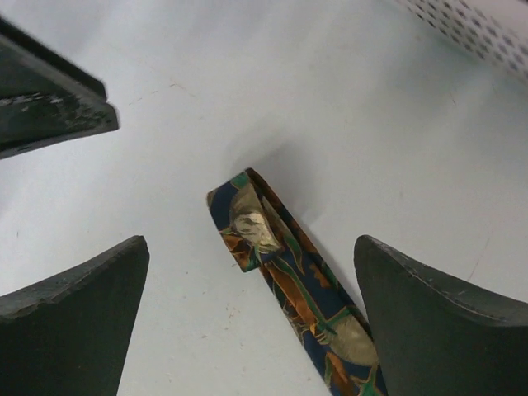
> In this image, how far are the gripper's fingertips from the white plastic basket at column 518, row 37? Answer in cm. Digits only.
18.7
